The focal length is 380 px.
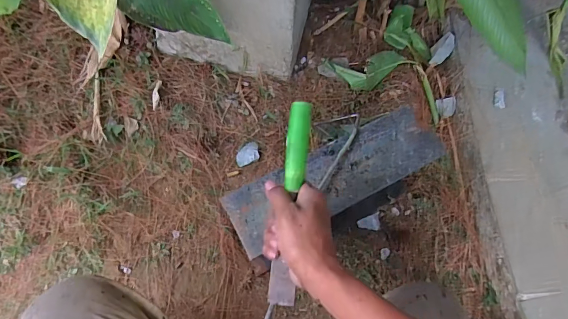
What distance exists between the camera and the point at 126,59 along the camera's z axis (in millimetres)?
804

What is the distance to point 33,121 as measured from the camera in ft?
2.505

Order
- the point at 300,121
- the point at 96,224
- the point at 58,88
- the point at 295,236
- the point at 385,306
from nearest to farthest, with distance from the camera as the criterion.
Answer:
the point at 385,306, the point at 295,236, the point at 300,121, the point at 96,224, the point at 58,88

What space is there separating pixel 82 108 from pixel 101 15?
613 mm

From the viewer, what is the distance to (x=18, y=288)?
2.183ft

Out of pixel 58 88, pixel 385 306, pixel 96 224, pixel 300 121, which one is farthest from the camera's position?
pixel 58 88

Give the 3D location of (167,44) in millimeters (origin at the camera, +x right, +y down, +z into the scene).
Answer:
(-245, -244, 811)

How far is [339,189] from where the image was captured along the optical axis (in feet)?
1.839

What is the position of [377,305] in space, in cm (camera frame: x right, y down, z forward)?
(8.9, 14.0, 36.7)

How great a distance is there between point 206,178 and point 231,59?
0.259 m

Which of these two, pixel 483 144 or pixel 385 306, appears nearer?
pixel 385 306

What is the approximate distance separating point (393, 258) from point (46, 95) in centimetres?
75.5

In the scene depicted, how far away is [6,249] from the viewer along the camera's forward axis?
0.685 m

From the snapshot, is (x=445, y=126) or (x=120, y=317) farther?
(x=445, y=126)

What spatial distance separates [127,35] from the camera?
2.680 feet

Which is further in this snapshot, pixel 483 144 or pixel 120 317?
pixel 483 144

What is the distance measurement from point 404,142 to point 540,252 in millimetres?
318

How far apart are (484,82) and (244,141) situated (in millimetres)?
510

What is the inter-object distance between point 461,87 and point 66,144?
0.799m

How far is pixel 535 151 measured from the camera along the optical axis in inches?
28.70

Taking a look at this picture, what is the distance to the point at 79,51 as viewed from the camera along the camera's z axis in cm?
80.6

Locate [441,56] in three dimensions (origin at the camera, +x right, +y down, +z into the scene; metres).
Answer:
(0.347, -0.226, 0.845)

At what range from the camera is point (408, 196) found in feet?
2.498
